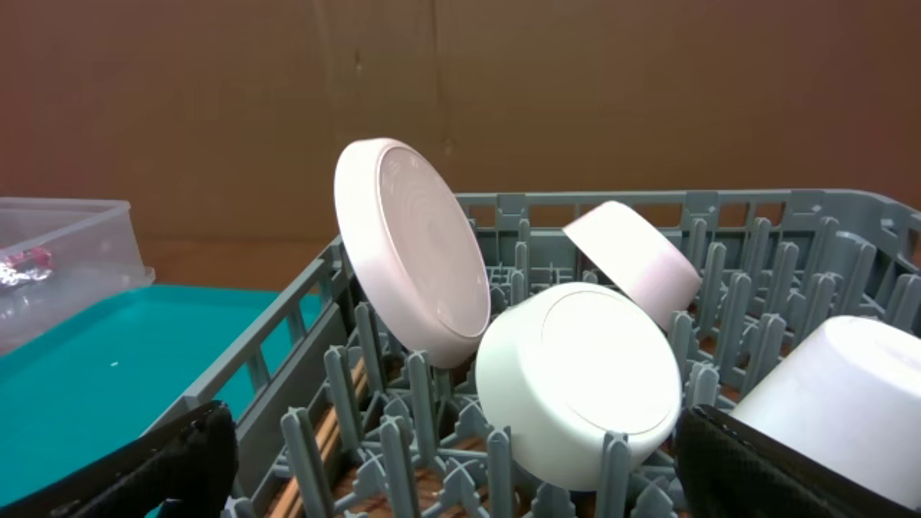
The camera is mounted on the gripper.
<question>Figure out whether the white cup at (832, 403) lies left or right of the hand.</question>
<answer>right</answer>
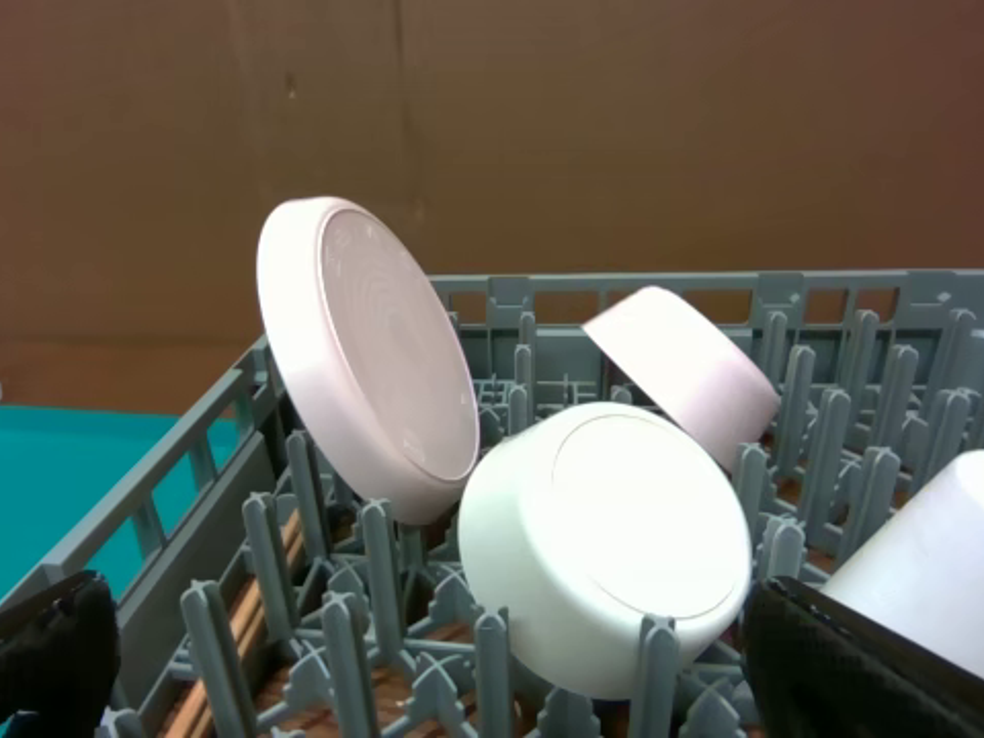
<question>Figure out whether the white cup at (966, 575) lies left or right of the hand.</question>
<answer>right</answer>
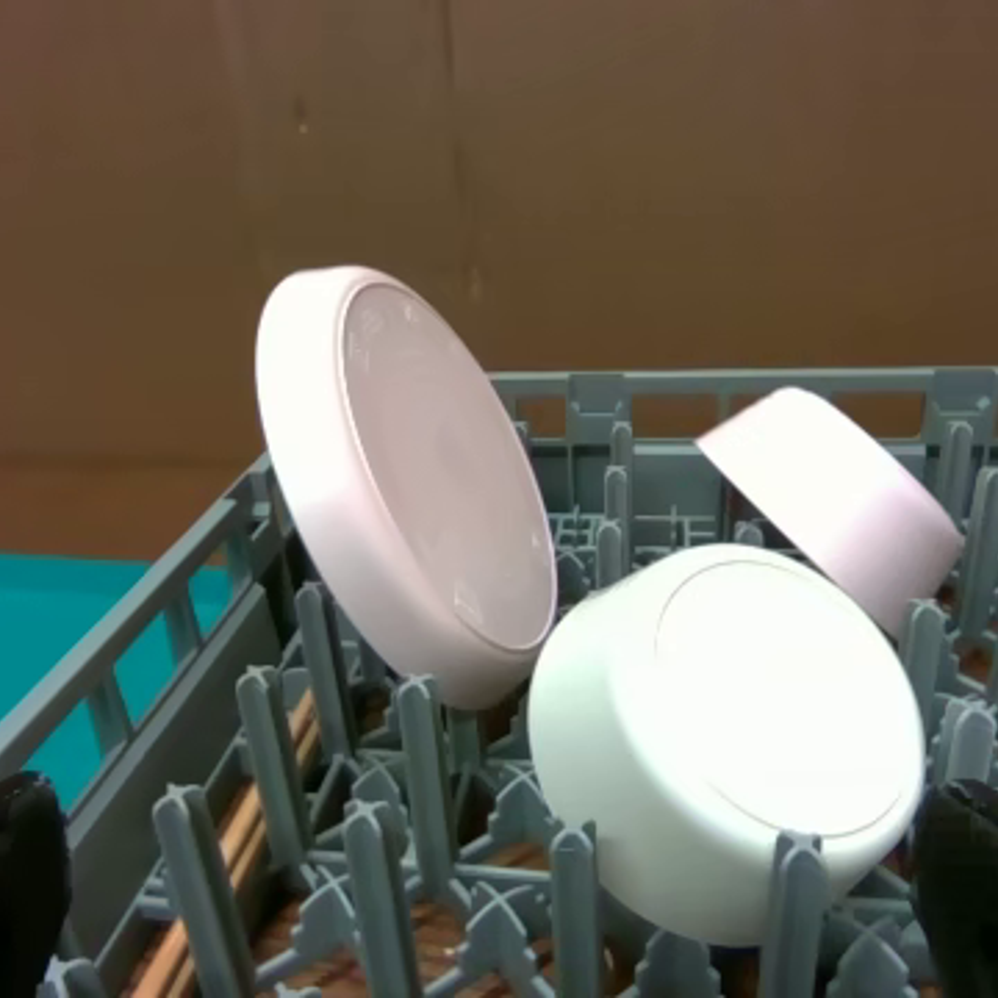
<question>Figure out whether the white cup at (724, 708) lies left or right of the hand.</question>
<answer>right</answer>
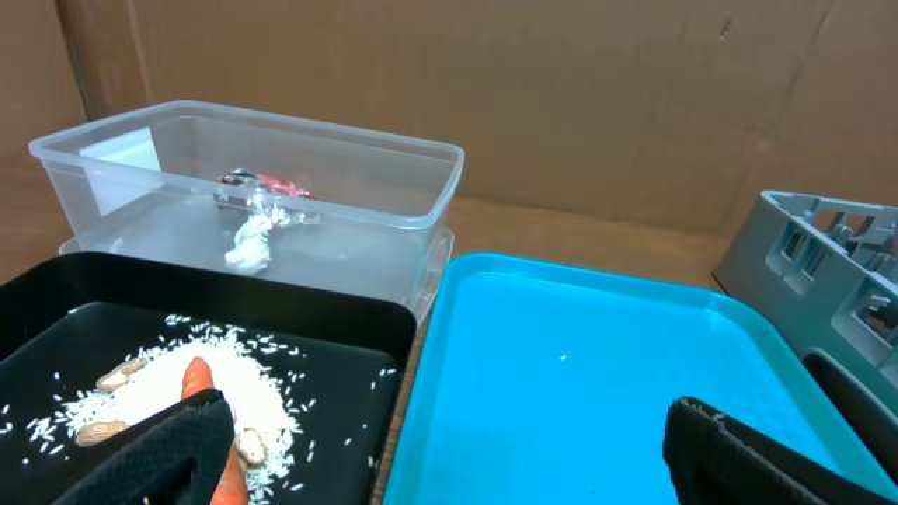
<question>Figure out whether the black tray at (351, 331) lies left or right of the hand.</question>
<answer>left</answer>
